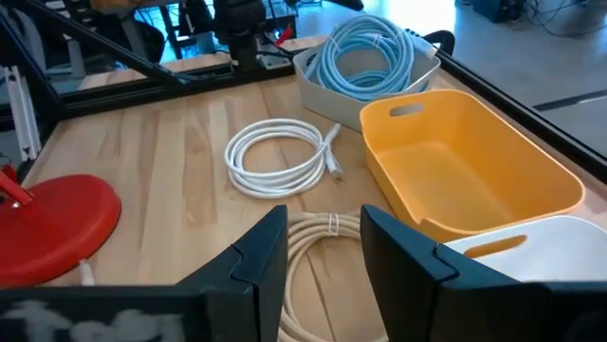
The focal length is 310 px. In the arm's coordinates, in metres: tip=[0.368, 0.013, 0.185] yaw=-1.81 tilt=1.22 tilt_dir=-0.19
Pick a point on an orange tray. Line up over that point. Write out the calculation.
Orange tray: at (469, 180)
Going straight down, the gripper lands: below the image
Offset right in the image ≈ 0.167 m
Offset up in the image ≈ 0.202 m
Image right, in the arm's axes = (cos(yaw), sin(yaw)) = (cos(-1.81), sin(-1.81)) = (-0.237, -0.972)
Image up, in the arm's axes = (-sin(yaw), cos(yaw)) = (0.972, -0.237)
Move = offset right × image right + offset up × image up = 0.167 × (-0.237, -0.972) + 0.202 × (0.972, -0.237) = (0.157, -0.210) m
Goal = tip + move = (0.368, 0.013) + (0.157, -0.210) = (0.525, -0.197) m
Distance to move = √(0.157² + (-0.210)²) = 0.262 m
Lined up before moving (within 0.02 m)? 0.262 ≥ 0.02, so no
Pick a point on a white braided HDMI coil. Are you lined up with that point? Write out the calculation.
White braided HDMI coil: at (279, 184)
Going straight down, the gripper lands: below the image
Offset right in the image ≈ -0.064 m
Offset up in the image ≈ 0.206 m
Image right, in the arm's axes = (cos(yaw), sin(yaw)) = (cos(-1.81), sin(-1.81)) = (-0.237, -0.972)
Image up, in the arm's axes = (-sin(yaw), cos(yaw)) = (0.972, -0.237)
Move = offset right × image right + offset up × image up = -0.064 × (-0.237, -0.972) + 0.206 × (0.972, -0.237) = (0.215, 0.013) m
Goal = tip + move = (0.368, 0.013) + (0.215, 0.013) = (0.583, 0.026) m
Distance to move = √(0.215² + 0.013²) = 0.215 m
Lined up (within 0.02 m)? 0.215 ≥ 0.02, so no
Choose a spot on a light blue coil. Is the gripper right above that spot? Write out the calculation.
Light blue coil: at (363, 91)
Going straight down, the gripper lands: below the image
Offset right in the image ≈ 0.061 m
Offset up in the image ≈ 0.347 m
Image right, in the arm's axes = (cos(yaw), sin(yaw)) = (cos(-1.81), sin(-1.81)) = (-0.237, -0.972)
Image up, in the arm's axes = (-sin(yaw), cos(yaw)) = (0.972, -0.237)
Move = offset right × image right + offset up × image up = 0.061 × (-0.237, -0.972) + 0.347 × (0.972, -0.237) = (0.323, -0.142) m
Goal = tip + move = (0.368, 0.013) + (0.323, -0.142) = (0.691, -0.129) m
Distance to move = √(0.323² + (-0.142)²) = 0.353 m
Lined up (within 0.02 m)? 0.353 ≥ 0.02, so no
